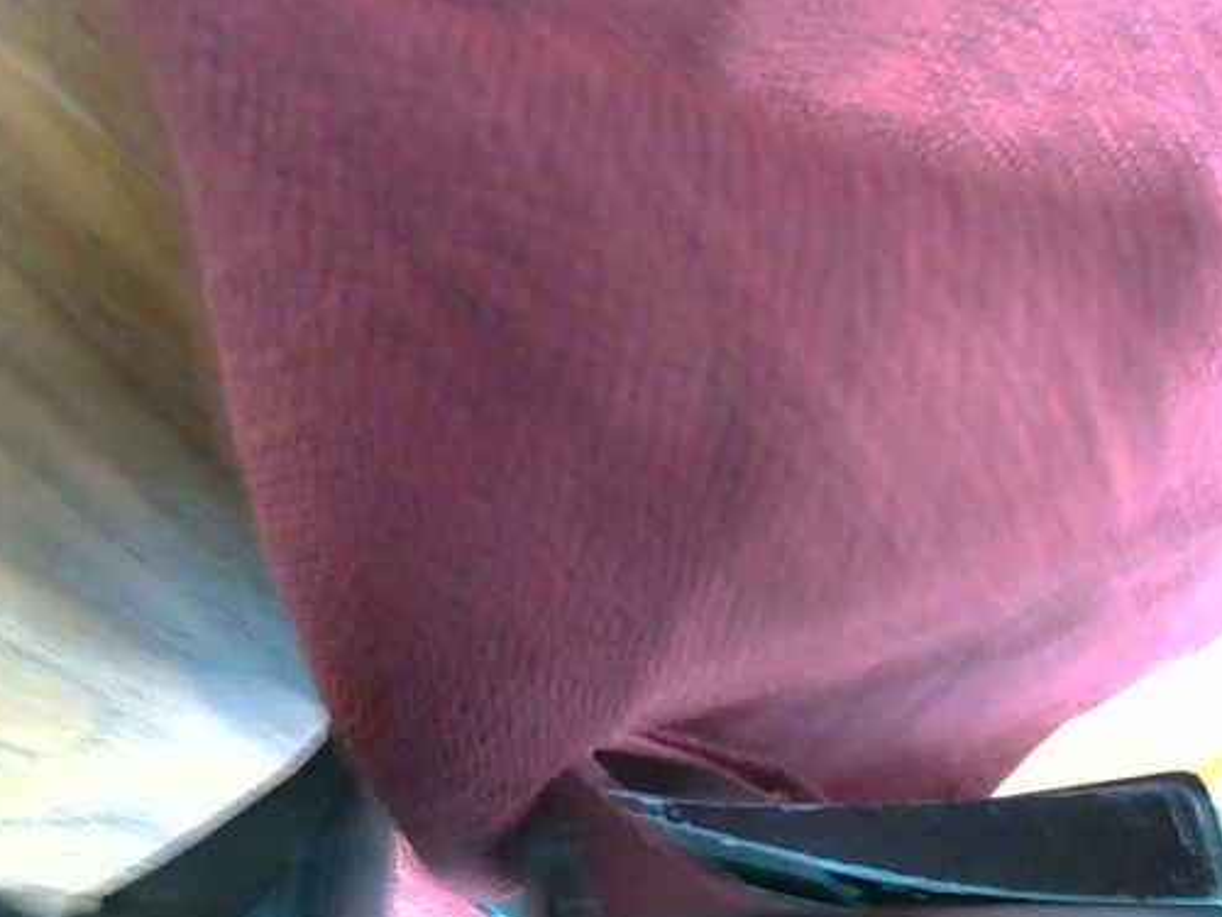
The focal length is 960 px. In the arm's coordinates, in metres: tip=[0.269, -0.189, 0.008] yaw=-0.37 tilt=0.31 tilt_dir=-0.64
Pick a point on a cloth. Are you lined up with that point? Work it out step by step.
Cloth: pixel (744, 348)
Spot straight below the gripper: (449, 693)
Gap right in the picture ≈ 0.033 m
Gap up in the picture ≈ 0.067 m
Picture right, in the arm's axes = (cos(yaw), sin(yaw)) = (cos(-0.37), sin(-0.37)) = (0.932, -0.362)
Picture up, in the arm's axes = (-sin(yaw), cos(yaw)) = (0.362, 0.932)
Move = gap right * picture right + gap up * picture up = 0.033 * (0.932, -0.362) + 0.067 * (0.362, 0.932) = (0.055, 0.050) m
New position = tip + move = (0.269, -0.189) + (0.055, 0.050) = (0.324, -0.139) m
Distance to move = sqrt(0.055^2 + 0.050^2) = 0.074 m
Lined up (within 0.02 m)? 0.074 >= 0.02, so no
